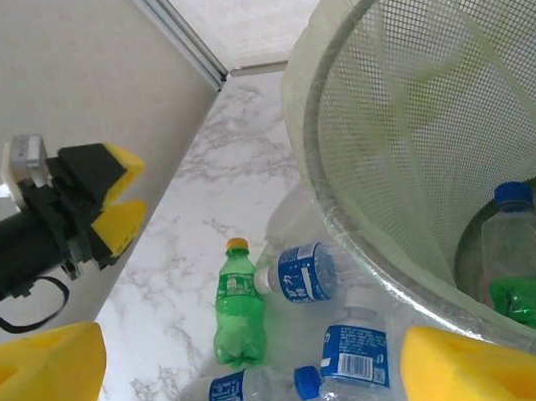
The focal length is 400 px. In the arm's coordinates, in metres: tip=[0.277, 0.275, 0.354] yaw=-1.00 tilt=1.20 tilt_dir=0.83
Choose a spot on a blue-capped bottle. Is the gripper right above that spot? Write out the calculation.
Blue-capped bottle: at (254, 397)
Going straight down, the gripper lands: below the picture
Error right in the picture ≈ -0.190 m
Error up in the picture ≈ 0.061 m
Picture right, in the arm's axes = (cos(yaw), sin(yaw)) = (cos(-1.00), sin(-1.00)) = (0.540, -0.841)
Picture up, in the arm's axes = (-sin(yaw), cos(yaw)) = (0.841, 0.540)
Move = error right × picture right + error up × picture up = -0.190 × (0.540, -0.841) + 0.061 × (0.841, 0.540) = (-0.051, 0.193) m
New position = tip + move = (0.277, 0.275) + (-0.051, 0.193) = (0.226, 0.468) m
Length of the move = √((-0.051)² + 0.193²) = 0.200 m
Lined up (within 0.02 m)? 0.200 ≥ 0.02, so no
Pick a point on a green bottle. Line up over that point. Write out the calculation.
Green bottle: at (241, 337)
Going straight down, the gripper lands: below the picture
Error right in the picture ≈ -0.210 m
Error up in the picture ≈ 0.128 m
Picture right, in the arm's axes = (cos(yaw), sin(yaw)) = (cos(-1.00), sin(-1.00)) = (0.540, -0.841)
Picture up, in the arm's axes = (-sin(yaw), cos(yaw)) = (0.841, 0.540)
Move = error right × picture right + error up × picture up = -0.210 × (0.540, -0.841) + 0.128 × (0.841, 0.540) = (-0.006, 0.246) m
New position = tip + move = (0.277, 0.275) + (-0.006, 0.246) = (0.271, 0.521) m
Length of the move = √((-0.006)² + 0.246²) = 0.246 m
Lined up before moving (within 0.02 m)? 0.246 ≥ 0.02, so no
